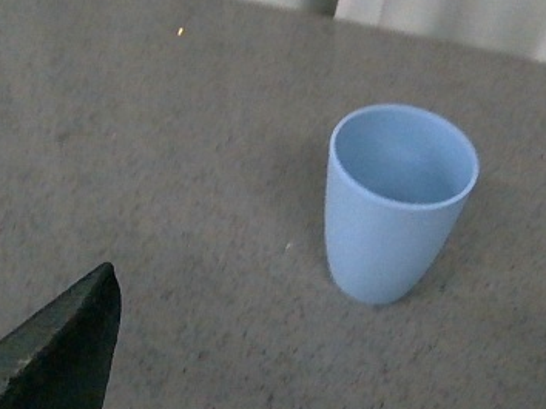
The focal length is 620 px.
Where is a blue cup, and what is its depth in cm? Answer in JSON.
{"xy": [401, 164], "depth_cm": 37.7}
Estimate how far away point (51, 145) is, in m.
0.457
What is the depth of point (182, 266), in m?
0.387
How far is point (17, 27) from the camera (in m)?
0.577
